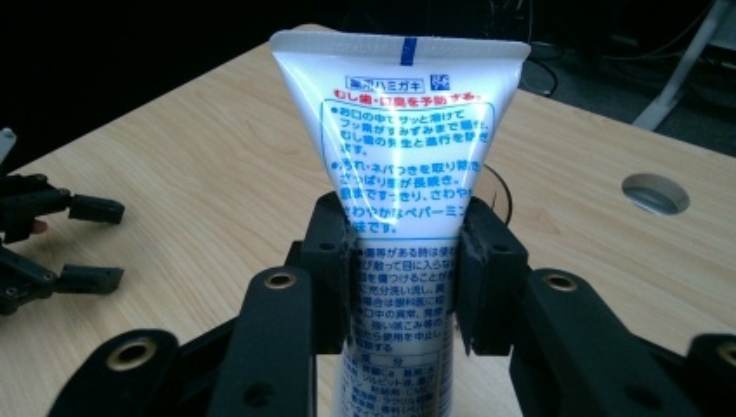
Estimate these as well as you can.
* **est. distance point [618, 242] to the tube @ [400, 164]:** 0.282 m
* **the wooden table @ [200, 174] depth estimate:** 0.395 m
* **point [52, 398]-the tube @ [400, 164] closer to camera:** the tube @ [400, 164]
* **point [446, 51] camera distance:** 0.085 m
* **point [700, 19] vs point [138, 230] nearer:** point [138, 230]
